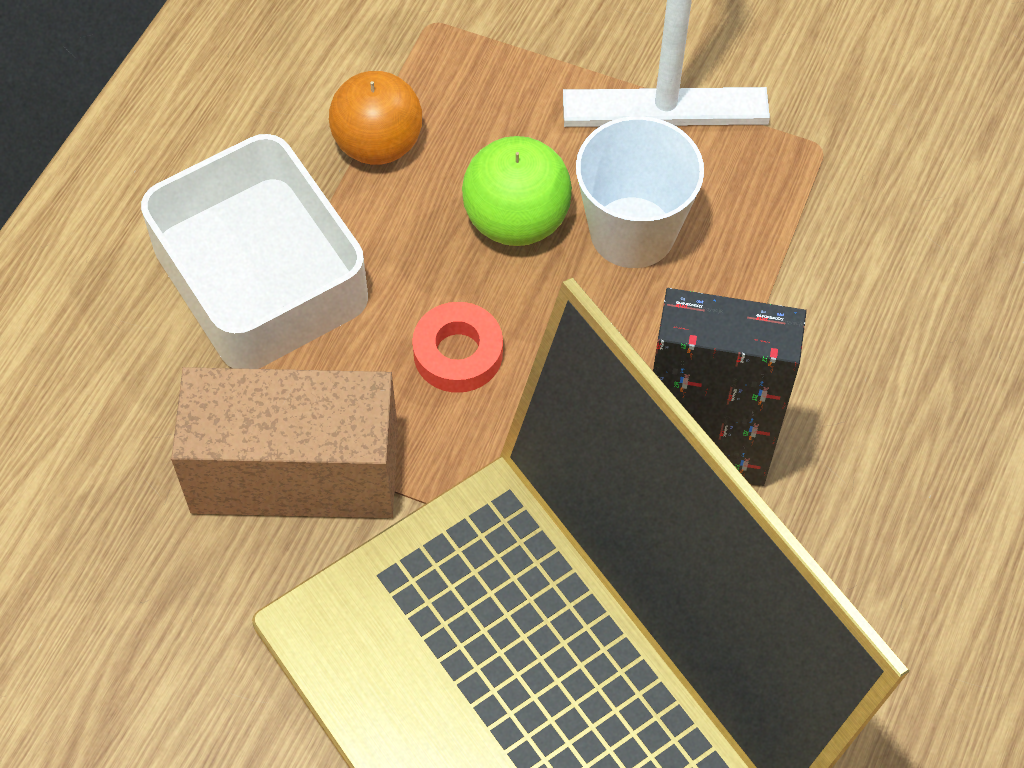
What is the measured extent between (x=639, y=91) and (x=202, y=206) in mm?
351

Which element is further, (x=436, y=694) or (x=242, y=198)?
(x=242, y=198)

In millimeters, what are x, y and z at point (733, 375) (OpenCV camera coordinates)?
(140, -5, 1158)

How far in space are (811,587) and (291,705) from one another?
369mm

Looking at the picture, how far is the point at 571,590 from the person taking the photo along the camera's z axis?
1.233m

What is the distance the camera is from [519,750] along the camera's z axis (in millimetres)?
1180

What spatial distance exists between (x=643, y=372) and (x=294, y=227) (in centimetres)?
38.8

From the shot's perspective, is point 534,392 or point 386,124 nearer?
point 534,392

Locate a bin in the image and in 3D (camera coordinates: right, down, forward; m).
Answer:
(256, 251), at (-0.191, -0.099, 1.374)

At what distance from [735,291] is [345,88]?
0.329m

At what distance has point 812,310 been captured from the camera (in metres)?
1.358

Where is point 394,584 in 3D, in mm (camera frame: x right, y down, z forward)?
(-79, 135, 1235)

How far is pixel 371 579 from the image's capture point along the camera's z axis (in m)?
1.238

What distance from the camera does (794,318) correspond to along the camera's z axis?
1.145m

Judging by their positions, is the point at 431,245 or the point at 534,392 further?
the point at 431,245

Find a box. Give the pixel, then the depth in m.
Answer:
[731,370], 1.153 m

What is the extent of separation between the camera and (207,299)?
1353 mm

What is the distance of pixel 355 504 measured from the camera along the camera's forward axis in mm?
1253

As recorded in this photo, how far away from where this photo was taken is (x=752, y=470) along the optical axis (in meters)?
1.267
